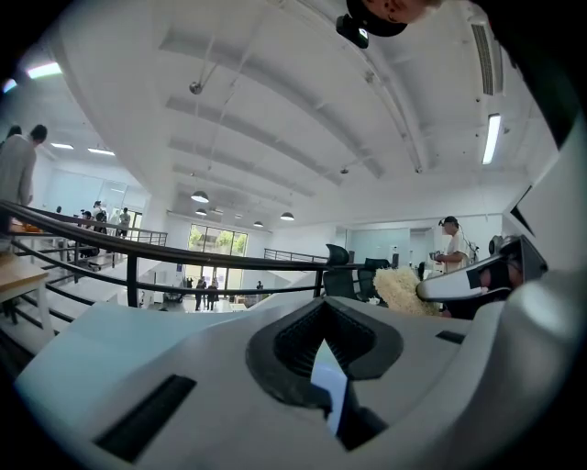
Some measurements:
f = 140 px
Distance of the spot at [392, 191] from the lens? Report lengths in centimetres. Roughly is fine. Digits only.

341

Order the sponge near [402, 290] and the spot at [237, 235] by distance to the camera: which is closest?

sponge near [402, 290]

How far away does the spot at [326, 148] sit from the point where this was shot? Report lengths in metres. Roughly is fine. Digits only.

3.28

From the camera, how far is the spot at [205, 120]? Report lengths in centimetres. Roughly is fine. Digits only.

244

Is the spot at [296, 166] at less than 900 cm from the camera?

Yes.

